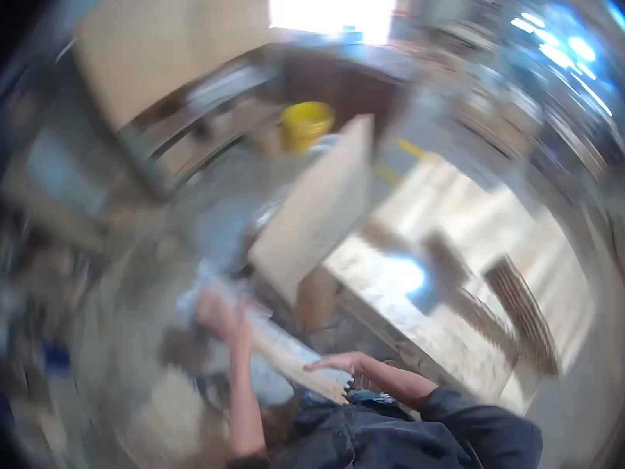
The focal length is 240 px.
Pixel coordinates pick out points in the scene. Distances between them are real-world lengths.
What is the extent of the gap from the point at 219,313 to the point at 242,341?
86mm

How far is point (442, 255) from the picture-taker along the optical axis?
63.6 cm

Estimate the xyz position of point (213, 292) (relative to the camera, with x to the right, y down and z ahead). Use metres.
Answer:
(-0.239, 0.137, 0.534)

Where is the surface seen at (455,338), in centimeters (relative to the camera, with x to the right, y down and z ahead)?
(43.9, 32.0, 59.6)

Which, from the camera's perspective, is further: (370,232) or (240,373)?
(370,232)

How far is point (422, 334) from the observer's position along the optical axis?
619 mm

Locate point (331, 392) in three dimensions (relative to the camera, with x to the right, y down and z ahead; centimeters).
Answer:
(4.0, 38.3, 49.2)

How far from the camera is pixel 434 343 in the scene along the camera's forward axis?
0.606 meters

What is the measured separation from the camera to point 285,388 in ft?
3.891

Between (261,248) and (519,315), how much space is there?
32.12 inches

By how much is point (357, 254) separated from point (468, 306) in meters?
0.394

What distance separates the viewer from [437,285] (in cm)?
63.9

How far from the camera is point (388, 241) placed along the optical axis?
0.699 metres

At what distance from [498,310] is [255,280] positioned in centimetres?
77.1

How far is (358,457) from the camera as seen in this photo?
188 millimetres

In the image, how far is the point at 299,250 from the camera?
703mm

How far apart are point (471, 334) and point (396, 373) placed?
1.177 feet

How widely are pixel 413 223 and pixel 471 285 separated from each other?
0.888 ft

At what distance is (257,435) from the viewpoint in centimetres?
34.2
